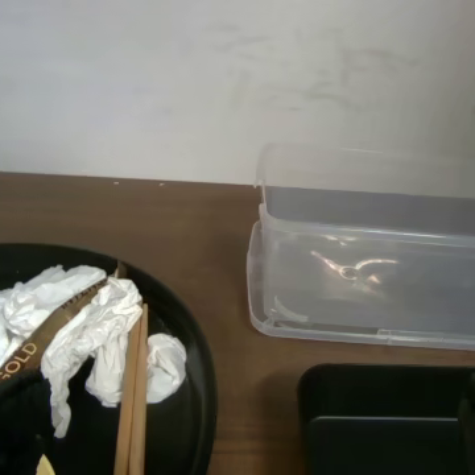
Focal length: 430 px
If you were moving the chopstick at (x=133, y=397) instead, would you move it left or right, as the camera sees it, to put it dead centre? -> Right
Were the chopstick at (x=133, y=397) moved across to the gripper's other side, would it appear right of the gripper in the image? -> Yes
